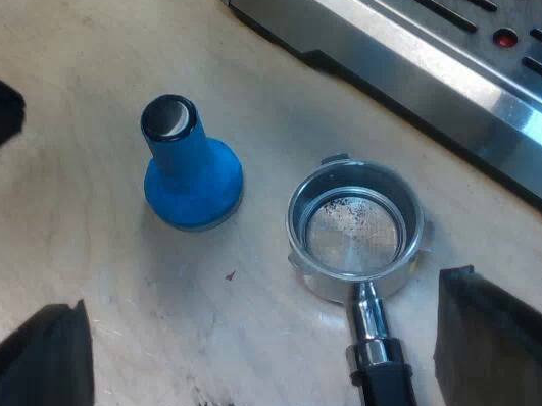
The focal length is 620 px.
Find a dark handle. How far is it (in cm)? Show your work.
Pixel: (389, 398)
Endpoints: (365, 401), (413, 392)
Apparent span = sqrt((413 - 365)^2 + (401 - 392)^2) = 49 px
True span: about 2.0 cm
Distance = focal length * true span / apparent span = 620 * 2.0 / 49 = 25.3 cm
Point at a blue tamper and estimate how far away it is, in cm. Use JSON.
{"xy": [194, 173], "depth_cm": 29.0}
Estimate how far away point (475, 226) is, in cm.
30.3
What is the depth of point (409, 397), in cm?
25.0
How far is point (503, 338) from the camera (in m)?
0.086
